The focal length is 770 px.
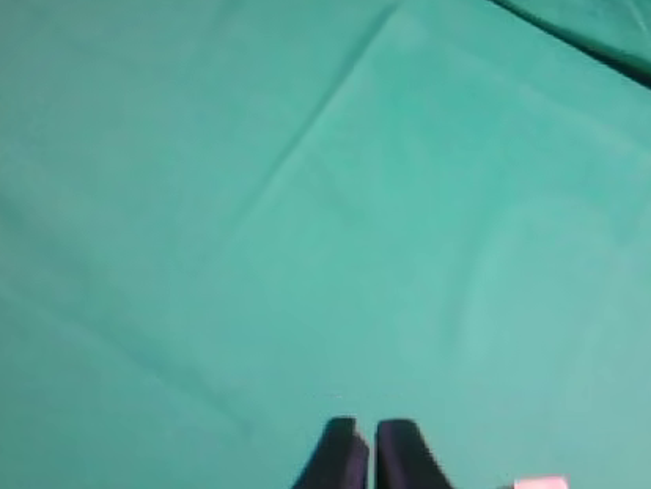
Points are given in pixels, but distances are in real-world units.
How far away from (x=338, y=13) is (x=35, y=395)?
0.339 metres

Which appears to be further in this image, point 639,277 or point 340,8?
point 340,8

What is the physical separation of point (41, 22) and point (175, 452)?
31.9 centimetres

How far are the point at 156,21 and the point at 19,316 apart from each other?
0.232 m

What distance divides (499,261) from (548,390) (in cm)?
9.0

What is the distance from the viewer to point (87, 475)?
450 millimetres

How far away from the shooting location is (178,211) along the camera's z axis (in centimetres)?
51.4

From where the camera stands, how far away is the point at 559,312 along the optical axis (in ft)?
1.648

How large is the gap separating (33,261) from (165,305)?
0.284 feet

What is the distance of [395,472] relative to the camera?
9.6cm

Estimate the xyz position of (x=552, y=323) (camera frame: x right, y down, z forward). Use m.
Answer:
(0.149, 0.052, 0.499)

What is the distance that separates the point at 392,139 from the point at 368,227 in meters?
0.071

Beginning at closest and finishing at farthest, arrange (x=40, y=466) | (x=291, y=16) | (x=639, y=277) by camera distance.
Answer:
1. (x=40, y=466)
2. (x=639, y=277)
3. (x=291, y=16)

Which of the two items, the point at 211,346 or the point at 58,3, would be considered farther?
the point at 58,3

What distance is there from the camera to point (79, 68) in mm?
552

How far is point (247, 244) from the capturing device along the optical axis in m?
0.508

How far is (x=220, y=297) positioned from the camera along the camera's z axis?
493mm

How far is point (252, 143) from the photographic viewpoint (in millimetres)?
536

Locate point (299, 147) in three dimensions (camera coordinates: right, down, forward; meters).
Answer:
(-0.018, -0.068, 0.537)

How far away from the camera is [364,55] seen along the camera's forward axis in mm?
569

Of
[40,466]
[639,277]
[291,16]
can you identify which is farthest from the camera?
[291,16]

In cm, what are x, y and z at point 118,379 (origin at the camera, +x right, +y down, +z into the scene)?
(-12.3, 8.1, 47.1)
